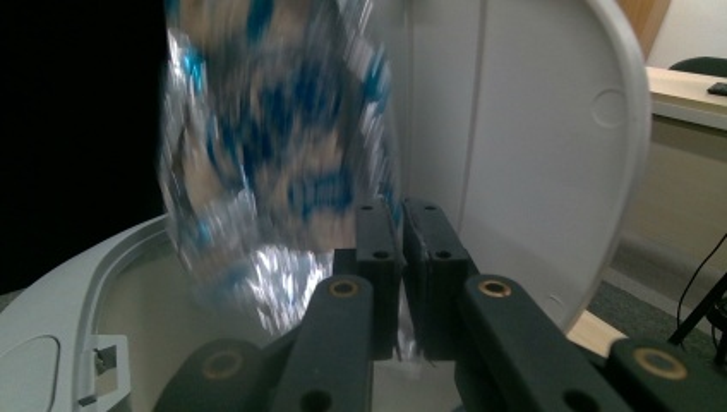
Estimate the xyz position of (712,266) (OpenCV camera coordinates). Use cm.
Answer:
(121.4, 21.4, 128.6)

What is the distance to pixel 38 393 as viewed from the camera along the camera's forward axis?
116 millimetres

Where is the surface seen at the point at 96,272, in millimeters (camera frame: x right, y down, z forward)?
(-120, 30, 166)

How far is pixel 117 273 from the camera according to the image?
17.9 centimetres

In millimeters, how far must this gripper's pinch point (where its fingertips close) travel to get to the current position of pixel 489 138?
44

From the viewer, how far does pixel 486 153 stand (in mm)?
124

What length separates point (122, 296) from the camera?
7.12 inches

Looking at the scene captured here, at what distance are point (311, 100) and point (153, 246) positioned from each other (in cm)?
12.8

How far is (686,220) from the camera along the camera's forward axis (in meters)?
1.288

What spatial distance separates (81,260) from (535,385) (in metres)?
0.201

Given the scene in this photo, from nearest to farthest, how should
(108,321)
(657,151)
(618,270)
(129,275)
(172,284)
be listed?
(108,321) → (129,275) → (172,284) → (657,151) → (618,270)

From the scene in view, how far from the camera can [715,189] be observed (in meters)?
1.198

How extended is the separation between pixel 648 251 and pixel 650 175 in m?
0.597

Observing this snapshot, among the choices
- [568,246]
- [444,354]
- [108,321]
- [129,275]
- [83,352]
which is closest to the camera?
[444,354]

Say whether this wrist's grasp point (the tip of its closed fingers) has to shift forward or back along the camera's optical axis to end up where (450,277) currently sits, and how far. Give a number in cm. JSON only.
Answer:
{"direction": "back", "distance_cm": 3.4}

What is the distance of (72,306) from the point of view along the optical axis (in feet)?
0.482

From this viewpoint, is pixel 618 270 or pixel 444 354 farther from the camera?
pixel 618 270

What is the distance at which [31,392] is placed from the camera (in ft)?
0.384

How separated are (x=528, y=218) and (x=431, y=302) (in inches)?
2.15

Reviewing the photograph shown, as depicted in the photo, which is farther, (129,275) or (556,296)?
(129,275)

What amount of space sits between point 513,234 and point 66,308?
6.76 inches

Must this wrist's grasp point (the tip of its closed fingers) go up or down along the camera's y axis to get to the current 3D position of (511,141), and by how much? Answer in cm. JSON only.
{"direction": "up", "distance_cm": 2.6}

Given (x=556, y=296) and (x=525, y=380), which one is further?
(x=556, y=296)

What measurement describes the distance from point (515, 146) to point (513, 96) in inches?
0.59

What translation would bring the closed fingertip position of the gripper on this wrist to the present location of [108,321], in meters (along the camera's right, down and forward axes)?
(-0.121, 0.045, 0.051)

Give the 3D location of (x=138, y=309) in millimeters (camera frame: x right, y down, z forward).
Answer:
(-116, 54, 191)

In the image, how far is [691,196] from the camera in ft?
4.119
